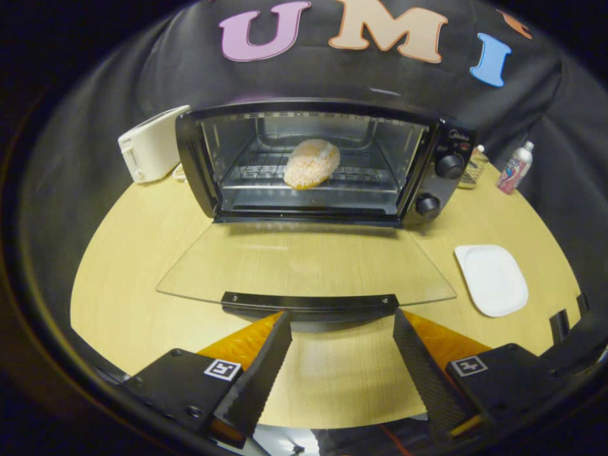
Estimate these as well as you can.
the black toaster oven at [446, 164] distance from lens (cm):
18.8
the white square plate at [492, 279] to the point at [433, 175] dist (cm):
20.1
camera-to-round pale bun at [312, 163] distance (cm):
22.4
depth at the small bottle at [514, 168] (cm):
32.1
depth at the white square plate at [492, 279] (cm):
21.7
